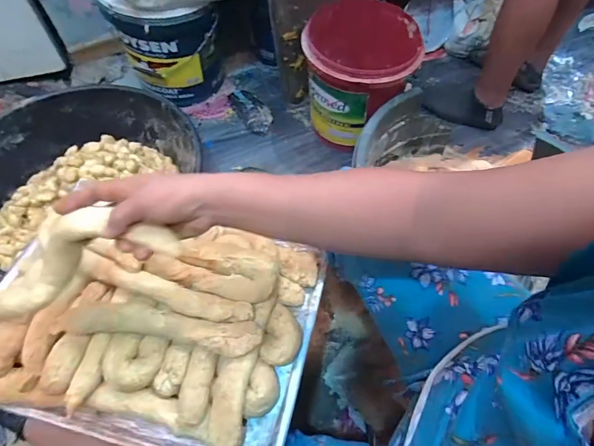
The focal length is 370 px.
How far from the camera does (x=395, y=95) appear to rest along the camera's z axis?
0.833 metres

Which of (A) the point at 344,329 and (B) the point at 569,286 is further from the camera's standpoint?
(A) the point at 344,329

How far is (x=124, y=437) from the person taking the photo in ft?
1.538

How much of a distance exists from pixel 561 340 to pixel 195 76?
41.74 inches

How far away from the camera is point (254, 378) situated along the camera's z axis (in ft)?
1.536

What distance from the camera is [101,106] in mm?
974

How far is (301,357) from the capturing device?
511 millimetres

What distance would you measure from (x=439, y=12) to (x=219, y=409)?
1.250 meters

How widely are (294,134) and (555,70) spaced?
0.935 m

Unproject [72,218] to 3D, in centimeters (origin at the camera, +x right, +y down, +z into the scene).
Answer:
(-22.2, -0.6, 37.5)

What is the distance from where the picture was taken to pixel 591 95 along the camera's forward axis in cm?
114.0

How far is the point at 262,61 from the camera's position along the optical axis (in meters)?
1.246

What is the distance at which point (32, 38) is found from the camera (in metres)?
1.085

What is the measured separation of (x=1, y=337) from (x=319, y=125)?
2.613 feet

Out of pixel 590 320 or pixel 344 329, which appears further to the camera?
pixel 344 329

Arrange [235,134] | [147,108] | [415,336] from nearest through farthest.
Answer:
[415,336], [147,108], [235,134]

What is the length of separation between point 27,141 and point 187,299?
782mm

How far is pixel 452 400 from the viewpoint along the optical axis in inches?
13.05

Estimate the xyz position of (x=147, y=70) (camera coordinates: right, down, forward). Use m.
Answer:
(-0.411, -0.425, 1.008)

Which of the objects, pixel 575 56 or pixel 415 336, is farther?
pixel 575 56

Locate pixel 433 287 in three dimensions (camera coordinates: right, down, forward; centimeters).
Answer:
(16.7, 7.8, 44.9)

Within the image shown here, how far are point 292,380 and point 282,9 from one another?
0.857m

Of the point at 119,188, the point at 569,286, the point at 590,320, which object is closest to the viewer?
the point at 590,320
